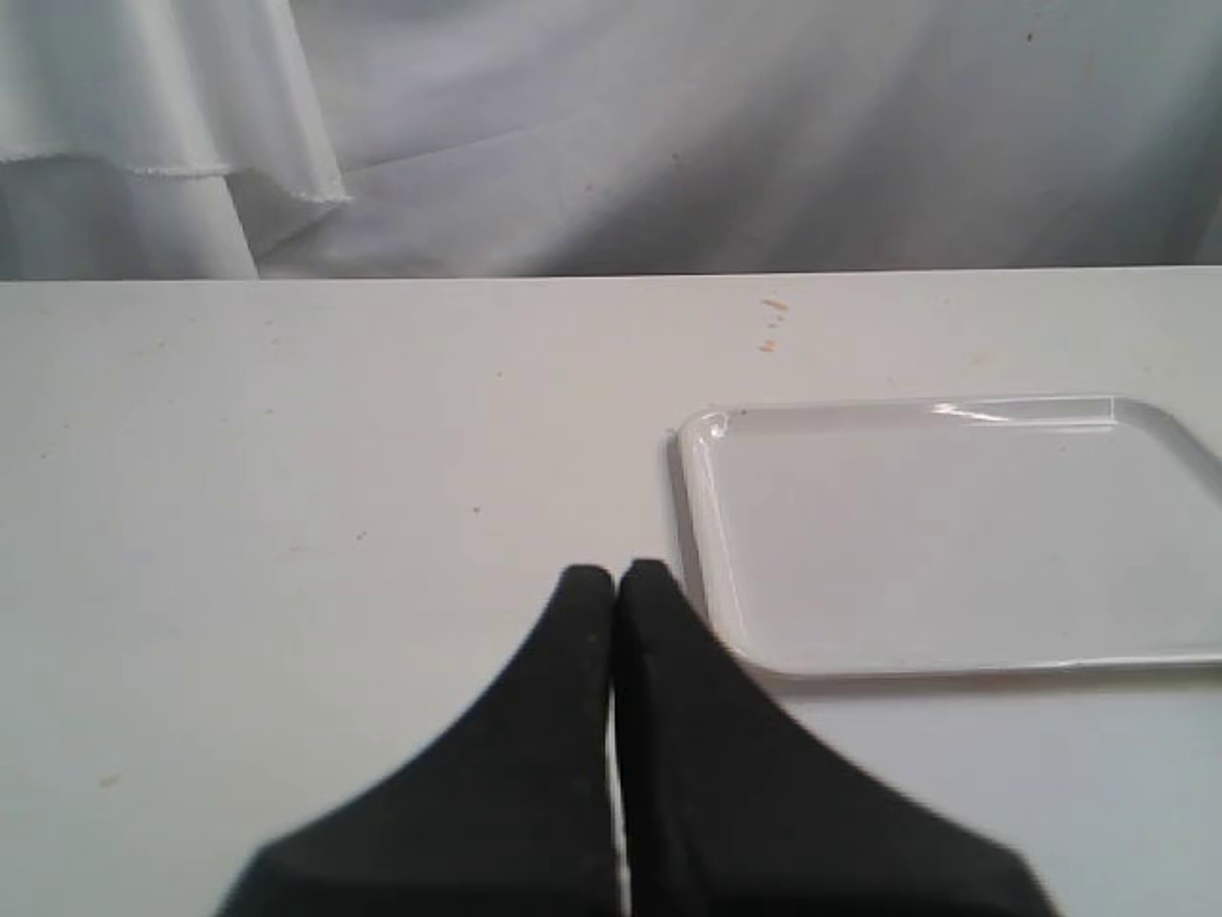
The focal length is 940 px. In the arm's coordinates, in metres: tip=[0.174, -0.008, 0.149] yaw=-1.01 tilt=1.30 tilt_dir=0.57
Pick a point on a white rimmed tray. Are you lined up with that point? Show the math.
White rimmed tray: pixel (948, 535)
Where the gripper would land, going straight down: below the image
Offset right in the image ≈ 0.149 m
Offset up in the image ≈ 0.239 m
Image right, in the arm's axes = (cos(yaw), sin(yaw)) = (cos(-1.01), sin(-1.01)) = (0.532, -0.847)
Image up, in the arm's axes = (-sin(yaw), cos(yaw)) = (0.847, 0.532)
Move = offset right × image right + offset up × image up = 0.149 × (0.532, -0.847) + 0.239 × (0.847, 0.532) = (0.282, 0.001) m
New position = tip + move = (0.174, -0.008) + (0.282, 0.001) = (0.456, -0.007) m
Distance to move = √(0.282² + 0.001²) = 0.282 m
Lined up (within 0.02 m)? 0.282 ≥ 0.02, so no
